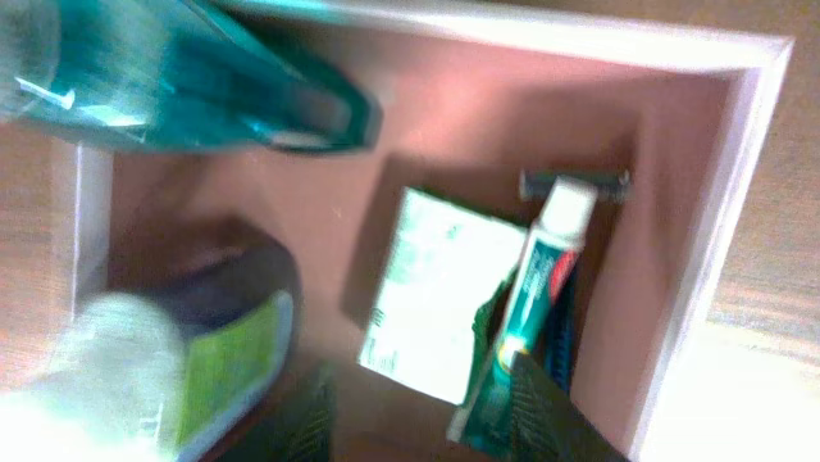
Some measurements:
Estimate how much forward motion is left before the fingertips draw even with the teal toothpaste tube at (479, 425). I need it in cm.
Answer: 6.3
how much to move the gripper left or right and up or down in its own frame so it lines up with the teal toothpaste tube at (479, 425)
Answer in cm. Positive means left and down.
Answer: (-3.3, 8.8)
